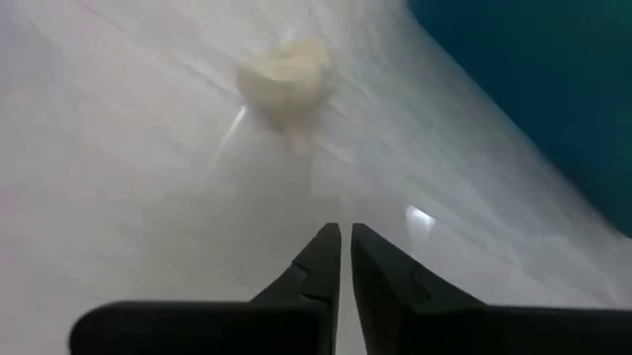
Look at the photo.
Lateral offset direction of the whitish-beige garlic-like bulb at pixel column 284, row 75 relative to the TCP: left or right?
Left.
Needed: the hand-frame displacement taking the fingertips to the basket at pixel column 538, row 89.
Right by 6.5 cm, then up by 4.6 cm, then forward by 1.6 cm.
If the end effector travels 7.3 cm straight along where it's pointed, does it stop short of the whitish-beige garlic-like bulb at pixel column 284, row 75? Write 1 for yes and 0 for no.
0
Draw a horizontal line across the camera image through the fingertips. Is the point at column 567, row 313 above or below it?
Below.
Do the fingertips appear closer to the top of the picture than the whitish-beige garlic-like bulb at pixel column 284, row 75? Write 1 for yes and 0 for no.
0.
